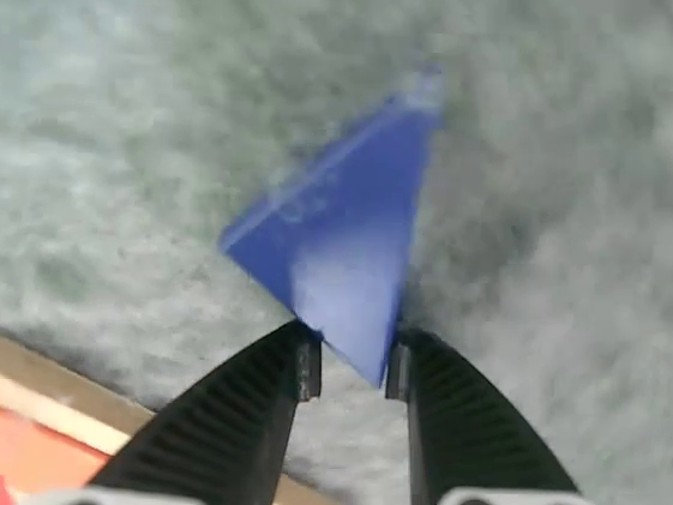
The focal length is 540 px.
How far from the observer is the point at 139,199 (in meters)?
0.104

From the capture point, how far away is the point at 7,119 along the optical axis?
0.095 metres

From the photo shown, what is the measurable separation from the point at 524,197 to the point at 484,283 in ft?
0.070

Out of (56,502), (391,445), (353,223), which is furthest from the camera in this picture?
(391,445)

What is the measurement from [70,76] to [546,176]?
0.086 meters

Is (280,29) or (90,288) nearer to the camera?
(280,29)

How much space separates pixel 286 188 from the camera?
0.334 feet

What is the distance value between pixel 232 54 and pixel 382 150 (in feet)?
0.097

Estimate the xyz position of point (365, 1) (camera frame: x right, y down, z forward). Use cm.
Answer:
(0.4, -3.9, 8.4)

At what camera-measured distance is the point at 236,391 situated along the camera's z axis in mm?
101

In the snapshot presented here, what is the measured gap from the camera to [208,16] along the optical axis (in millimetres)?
85

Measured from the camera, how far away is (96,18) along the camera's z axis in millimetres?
86

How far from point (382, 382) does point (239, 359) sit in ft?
0.115

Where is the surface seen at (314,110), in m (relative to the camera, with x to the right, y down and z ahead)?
(-0.004, -0.025, 0.094)

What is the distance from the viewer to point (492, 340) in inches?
4.87

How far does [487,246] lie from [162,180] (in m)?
0.065

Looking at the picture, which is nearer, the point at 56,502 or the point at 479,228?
the point at 56,502

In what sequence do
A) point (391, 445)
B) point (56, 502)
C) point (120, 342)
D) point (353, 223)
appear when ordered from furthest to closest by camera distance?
point (391, 445), point (120, 342), point (353, 223), point (56, 502)

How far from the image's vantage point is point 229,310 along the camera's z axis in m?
0.120

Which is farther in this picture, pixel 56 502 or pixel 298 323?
pixel 298 323

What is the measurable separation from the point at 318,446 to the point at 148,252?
7.2 cm

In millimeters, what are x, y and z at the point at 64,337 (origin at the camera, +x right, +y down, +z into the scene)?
(-62, 19, 125)

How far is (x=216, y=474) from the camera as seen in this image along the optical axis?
0.084m
